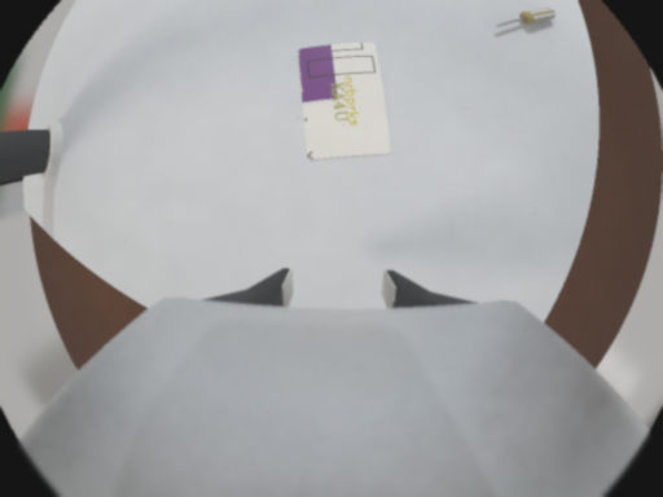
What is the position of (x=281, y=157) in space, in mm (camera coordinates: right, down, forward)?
(-33, -60, 140)

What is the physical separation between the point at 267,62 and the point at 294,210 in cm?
11.2

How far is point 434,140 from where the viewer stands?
131 mm

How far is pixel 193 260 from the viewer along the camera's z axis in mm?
166

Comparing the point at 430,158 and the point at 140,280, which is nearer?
the point at 430,158

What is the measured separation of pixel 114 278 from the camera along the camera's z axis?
0.18m

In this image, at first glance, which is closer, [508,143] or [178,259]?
[508,143]

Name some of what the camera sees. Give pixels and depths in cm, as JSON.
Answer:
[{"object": "card", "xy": [343, 101], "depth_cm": 12.6}]

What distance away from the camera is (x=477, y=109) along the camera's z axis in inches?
4.73

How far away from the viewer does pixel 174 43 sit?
0.356ft

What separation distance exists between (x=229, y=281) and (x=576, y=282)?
216.1 cm

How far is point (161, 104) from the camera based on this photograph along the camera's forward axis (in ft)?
0.42

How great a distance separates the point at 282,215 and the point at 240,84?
0.10 m

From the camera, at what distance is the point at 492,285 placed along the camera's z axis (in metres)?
0.16

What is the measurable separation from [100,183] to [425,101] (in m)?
0.32

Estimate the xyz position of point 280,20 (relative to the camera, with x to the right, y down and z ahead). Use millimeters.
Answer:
(-39, -172, 107)

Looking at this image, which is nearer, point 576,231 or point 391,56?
point 391,56

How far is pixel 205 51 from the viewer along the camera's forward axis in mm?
114
